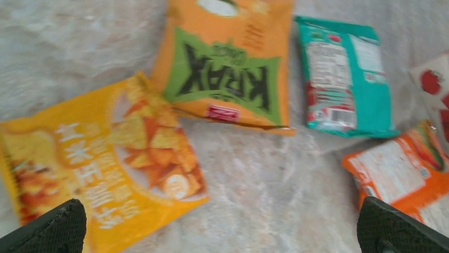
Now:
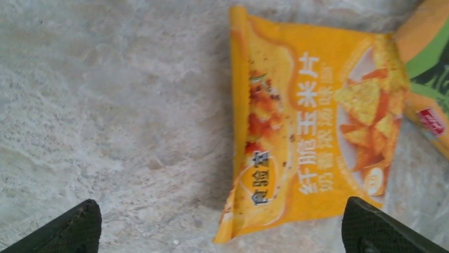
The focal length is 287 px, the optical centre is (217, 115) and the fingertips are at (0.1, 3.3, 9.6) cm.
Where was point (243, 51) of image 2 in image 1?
out of view
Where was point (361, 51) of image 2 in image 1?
[114, 98]
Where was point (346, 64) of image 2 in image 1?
[107, 114]
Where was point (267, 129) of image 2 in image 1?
[43, 197]
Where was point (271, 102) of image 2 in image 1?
[39, 176]
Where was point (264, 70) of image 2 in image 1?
[23, 156]
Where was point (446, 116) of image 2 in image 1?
[231, 102]
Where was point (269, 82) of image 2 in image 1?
[31, 162]
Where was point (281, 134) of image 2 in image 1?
[63, 194]
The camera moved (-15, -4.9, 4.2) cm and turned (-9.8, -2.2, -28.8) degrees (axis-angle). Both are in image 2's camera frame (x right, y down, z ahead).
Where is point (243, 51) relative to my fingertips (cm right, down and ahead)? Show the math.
In image 1: out of view, so can't triangulate
Depth: about 16.3 cm
Right of the camera = (x - centre x) * depth / focal length = (243 - 217) * 16.3 / 287 = 1.5 cm
Down from the camera = (y - centre y) * depth / focal length = (51 - 115) * 16.3 / 287 = -3.6 cm
From the fingertips = (right, down, depth) - fingertips = (1.5, -3.6, 16.3) - (0.1, 3.3, 9.6) = (1.4, -6.9, 6.7) cm
Between the fingers? no
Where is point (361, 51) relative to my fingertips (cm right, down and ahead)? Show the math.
In image 1: (114, 98)
Lens distortion: small
Corrected for the turn = (114, 98) rotated by (9.8, 2.2, 28.8) degrees = (156, 4)
Shift in x = 156 - 361 = -205 px
Pixels from centre = 156 - 217 = -61 px
Depth = (focal length * move right - pixels from centre * move ahead) / shift = (287 * (-15) - (-61) * 4.2) / (-205) = (-4305 - (-256.2)) / (-205) = -4048.8 / (-205) = 19.8 cm
Right of the camera = (x - centre x) * depth / focal length = (361 - 217) * 19.8 / 287 = 9.9 cm
Down from the camera = (y - centre y) * depth / focal length = (51 - 115) * 19.8 / 287 = -4.4 cm
From the fingertips = (right, down, depth) - fingertips = (9.9, -4.4, 19.8) - (0.1, 3.3, 9.6) = (9.8, -7.7, 10.2) cm
Between the fingers? no
